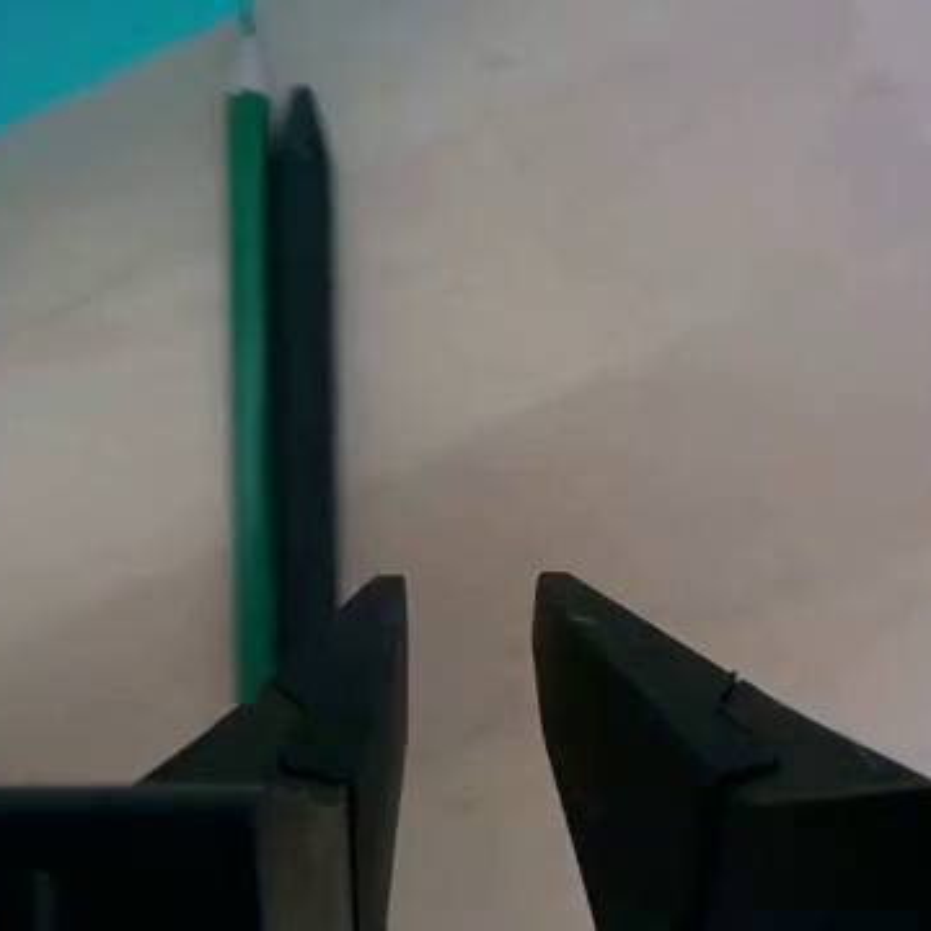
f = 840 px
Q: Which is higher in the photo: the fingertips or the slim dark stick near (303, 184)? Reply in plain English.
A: The slim dark stick near (303, 184) is higher in the photo.
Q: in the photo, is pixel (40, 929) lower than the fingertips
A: Yes.
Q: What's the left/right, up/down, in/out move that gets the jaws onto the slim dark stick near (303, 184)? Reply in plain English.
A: 24mm to the left, 53mm up and 49mm forward in the gripper frame.
